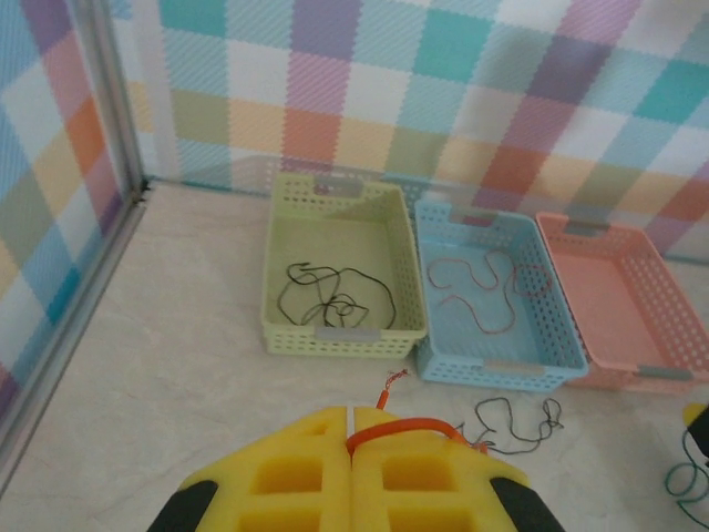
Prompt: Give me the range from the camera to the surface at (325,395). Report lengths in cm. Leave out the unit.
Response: 55.1

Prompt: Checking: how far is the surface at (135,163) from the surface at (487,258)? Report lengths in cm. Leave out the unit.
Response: 63.0

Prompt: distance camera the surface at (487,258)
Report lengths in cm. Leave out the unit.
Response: 75.9

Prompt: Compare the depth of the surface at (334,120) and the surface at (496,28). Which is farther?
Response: surface at (334,120)

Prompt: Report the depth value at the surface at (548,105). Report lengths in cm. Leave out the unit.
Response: 65.5

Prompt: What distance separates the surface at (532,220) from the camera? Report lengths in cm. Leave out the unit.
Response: 71.9

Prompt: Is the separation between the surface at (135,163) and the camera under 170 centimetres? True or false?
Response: True

